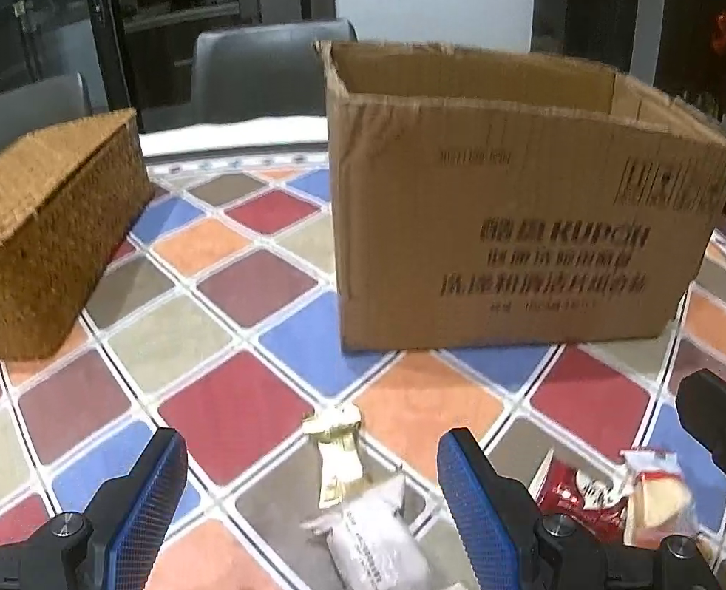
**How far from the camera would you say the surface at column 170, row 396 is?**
Around 0.239 meters.

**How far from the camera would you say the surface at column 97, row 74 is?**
Around 1.268 meters.

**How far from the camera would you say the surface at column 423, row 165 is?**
Around 0.186 meters.

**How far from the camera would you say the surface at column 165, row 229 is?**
Around 0.379 meters.

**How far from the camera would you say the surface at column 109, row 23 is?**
Around 1.129 meters.

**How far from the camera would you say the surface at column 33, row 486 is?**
Around 0.183 meters.

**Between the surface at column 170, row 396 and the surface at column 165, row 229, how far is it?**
Close to 0.195 meters.

